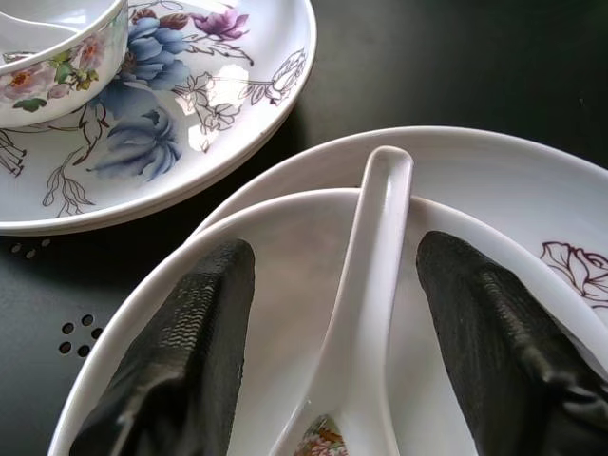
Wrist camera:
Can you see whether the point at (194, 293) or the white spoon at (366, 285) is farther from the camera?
The white spoon at (366, 285).

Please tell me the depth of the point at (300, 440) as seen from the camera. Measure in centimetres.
11.2 cm.

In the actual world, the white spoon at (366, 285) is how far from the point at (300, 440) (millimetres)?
49 mm.

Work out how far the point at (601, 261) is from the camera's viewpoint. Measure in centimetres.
14.5 cm.

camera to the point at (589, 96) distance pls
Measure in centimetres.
22.3 cm.

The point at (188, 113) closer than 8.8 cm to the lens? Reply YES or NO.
NO.

